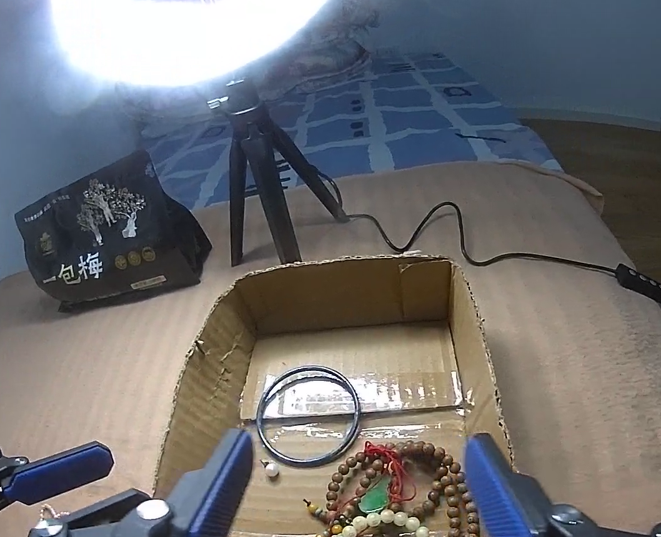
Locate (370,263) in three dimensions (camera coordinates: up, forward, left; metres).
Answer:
(0.004, 0.262, -0.027)

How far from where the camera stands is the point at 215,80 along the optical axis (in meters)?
0.27

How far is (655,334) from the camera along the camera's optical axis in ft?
0.76

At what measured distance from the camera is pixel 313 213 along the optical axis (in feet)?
1.47

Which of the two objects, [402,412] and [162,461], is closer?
[162,461]

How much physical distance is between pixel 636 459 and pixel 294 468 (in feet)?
0.74

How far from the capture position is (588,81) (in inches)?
49.55

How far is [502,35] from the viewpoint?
4.025 feet

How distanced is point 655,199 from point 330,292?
1216 millimetres

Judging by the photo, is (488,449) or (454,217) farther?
(454,217)

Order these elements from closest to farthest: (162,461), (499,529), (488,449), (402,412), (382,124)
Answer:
(499,529)
(488,449)
(162,461)
(402,412)
(382,124)

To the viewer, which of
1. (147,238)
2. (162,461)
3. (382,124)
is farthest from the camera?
(382,124)

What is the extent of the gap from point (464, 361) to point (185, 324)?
0.851 feet

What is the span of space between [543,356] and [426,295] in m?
0.10

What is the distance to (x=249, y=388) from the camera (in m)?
0.27

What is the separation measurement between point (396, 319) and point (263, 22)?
0.24m

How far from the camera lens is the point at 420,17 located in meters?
1.23

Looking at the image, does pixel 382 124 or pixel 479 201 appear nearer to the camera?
pixel 479 201

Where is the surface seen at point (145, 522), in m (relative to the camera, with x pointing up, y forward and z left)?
(-0.052, 0.061, 0.041)

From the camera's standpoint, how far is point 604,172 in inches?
40.94

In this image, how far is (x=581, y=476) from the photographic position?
170mm

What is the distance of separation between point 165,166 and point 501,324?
2.531 ft

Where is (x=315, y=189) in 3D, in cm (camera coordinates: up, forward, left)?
(8.1, 38.6, 1.5)
